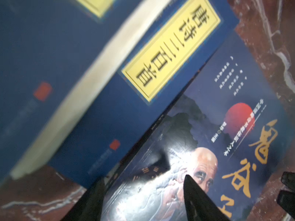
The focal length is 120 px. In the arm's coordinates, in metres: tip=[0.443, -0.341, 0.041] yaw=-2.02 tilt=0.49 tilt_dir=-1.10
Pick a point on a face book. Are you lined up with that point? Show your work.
Face book: pixel (216, 134)
Where the gripper would land: (142, 176)
Gap right in the picture ≈ 0.070 m
Gap up in the picture ≈ 0.027 m
Picture right, in the arm's axes = (cos(yaw), sin(yaw)) = (cos(-2.02), sin(-2.02)) = (-0.434, -0.901)
Picture up, in the arm's axes = (-sin(yaw), cos(yaw)) = (0.901, -0.434)
Move = gap right × picture right + gap up × picture up = 0.070 × (-0.434, -0.901) + 0.027 × (0.901, -0.434) = (-0.006, -0.075) m
Target = tip + move = (0.443, -0.341) + (-0.006, -0.075) = (0.437, -0.416) m
Distance to move = √((-0.006)² + (-0.075)²) = 0.075 m
Lined up (within 0.02 m)? 0.075 ≥ 0.02, so no
